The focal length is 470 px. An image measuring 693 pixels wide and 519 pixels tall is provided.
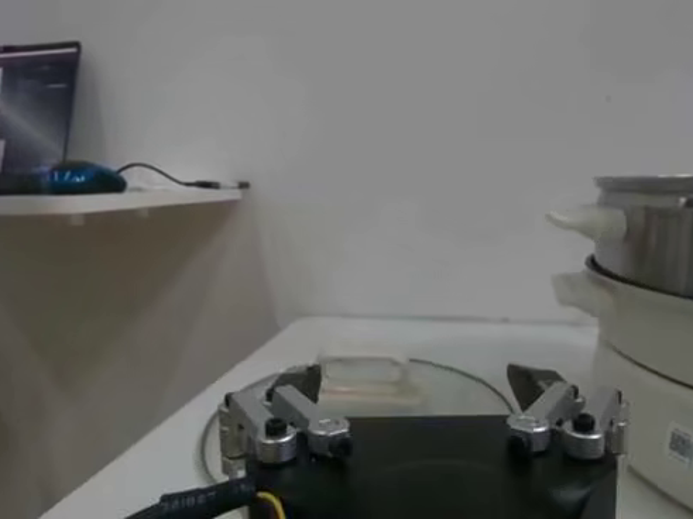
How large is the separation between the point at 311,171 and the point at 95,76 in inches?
16.68

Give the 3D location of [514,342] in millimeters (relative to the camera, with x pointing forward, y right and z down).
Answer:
(612, 229, 113)

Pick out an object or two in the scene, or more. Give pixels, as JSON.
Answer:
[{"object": "glass lid", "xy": [359, 378]}]

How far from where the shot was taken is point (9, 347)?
0.98 m

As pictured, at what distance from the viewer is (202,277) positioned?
2.746 ft

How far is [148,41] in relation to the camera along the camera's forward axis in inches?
31.70

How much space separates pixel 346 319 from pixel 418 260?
0.15 metres

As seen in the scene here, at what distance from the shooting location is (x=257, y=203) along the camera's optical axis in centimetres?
79.1

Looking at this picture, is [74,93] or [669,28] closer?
[669,28]

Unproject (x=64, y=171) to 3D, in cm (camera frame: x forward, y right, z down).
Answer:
(54.7, -31.3, -9.8)

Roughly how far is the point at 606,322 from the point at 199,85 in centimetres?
71.5

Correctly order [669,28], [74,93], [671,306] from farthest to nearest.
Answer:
[74,93] → [669,28] → [671,306]

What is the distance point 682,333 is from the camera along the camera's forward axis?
265 mm

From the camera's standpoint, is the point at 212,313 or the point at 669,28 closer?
the point at 669,28

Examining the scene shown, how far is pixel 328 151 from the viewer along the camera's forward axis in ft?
2.44

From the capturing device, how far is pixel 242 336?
833 millimetres

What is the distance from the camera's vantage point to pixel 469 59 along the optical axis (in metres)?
0.66

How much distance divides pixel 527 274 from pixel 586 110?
0.25 metres
